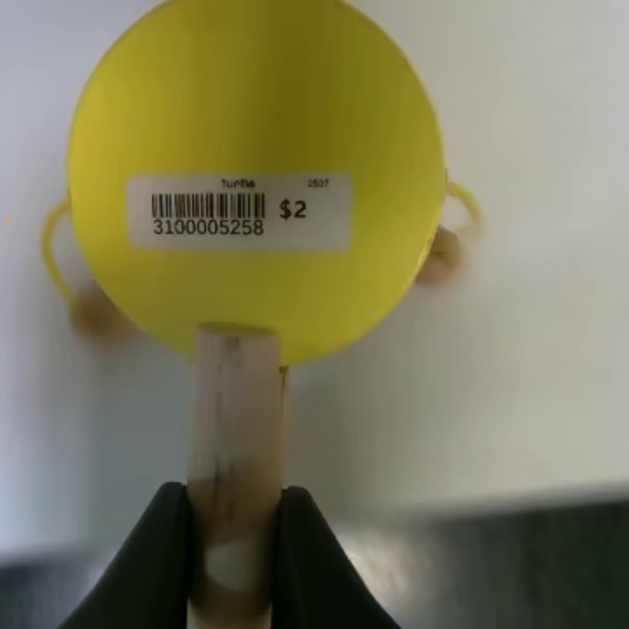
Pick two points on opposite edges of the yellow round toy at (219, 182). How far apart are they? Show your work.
True size ≈ 5.4 cm
Edges: (69, 182), (446, 182)
Size in pixels = 446 - 69 = 377 px
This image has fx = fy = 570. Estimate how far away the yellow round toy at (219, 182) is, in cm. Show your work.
Depth = focal length × true size / size in pixels = 570 × 5.4 / 377 = 8.2 cm
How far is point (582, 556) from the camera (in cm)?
20.3
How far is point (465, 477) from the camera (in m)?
0.12
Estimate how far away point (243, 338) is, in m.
0.09
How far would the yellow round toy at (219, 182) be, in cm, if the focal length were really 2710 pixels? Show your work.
Depth = focal length × true size / size in pixels = 2710 × 5.4 / 377 = 38.8 cm
